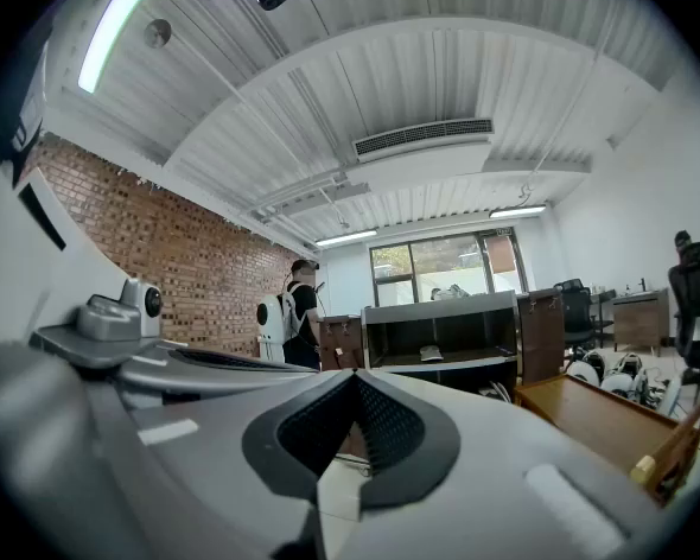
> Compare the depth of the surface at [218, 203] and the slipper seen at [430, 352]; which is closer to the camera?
The slipper seen at [430, 352] is closest.
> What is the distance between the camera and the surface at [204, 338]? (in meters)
The camera is 1.673 meters from the surface at [204, 338].
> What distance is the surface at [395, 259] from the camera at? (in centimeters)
About 400.8 centimeters from the camera.
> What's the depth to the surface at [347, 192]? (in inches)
The depth is 96.2 inches.
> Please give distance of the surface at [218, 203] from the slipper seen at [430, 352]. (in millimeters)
My estimate is 2848 millimeters.
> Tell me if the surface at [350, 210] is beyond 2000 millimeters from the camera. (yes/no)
yes
